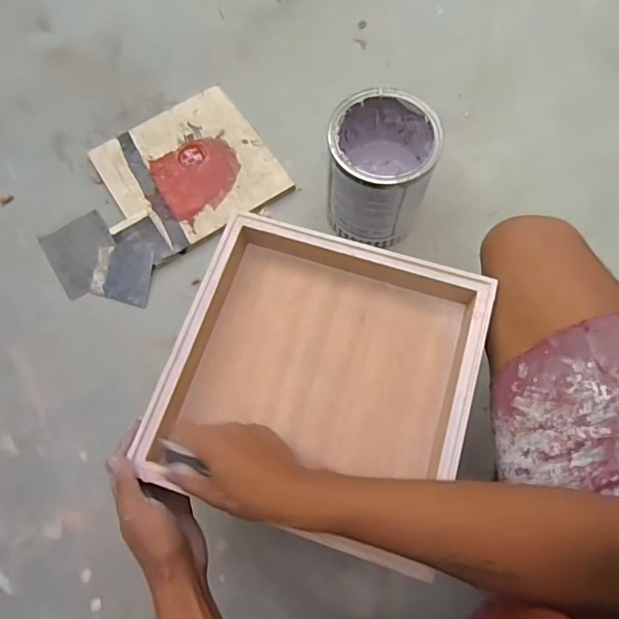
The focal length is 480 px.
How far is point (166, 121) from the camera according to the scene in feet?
3.042

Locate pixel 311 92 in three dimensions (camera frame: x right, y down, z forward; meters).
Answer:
(0.004, -0.403, 0.901)

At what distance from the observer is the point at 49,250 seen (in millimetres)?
860

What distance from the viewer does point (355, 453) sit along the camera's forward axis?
0.518 metres

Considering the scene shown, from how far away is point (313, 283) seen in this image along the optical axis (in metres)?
0.597

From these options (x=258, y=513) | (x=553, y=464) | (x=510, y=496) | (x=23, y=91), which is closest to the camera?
(x=510, y=496)

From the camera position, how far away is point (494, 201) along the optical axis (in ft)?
2.865

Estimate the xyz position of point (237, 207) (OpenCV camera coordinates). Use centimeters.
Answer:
(-12.8, -18.3, 86.6)

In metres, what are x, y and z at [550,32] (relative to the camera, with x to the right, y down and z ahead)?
(0.494, -0.567, 0.993)

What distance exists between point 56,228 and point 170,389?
525 mm

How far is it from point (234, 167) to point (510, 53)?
0.610 m

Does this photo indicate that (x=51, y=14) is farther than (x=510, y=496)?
Yes

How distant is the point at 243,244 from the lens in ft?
2.020

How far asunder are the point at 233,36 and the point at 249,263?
65.0cm

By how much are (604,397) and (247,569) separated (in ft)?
1.731

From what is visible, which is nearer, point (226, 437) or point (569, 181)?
point (226, 437)

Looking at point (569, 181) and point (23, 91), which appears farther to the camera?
point (23, 91)

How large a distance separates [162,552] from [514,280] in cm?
44.0

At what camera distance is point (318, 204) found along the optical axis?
885 mm

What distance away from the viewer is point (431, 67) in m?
0.976

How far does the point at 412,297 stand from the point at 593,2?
2.923ft

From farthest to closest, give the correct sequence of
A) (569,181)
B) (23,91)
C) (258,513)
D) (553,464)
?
(23,91)
(569,181)
(553,464)
(258,513)

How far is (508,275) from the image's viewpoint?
0.529m
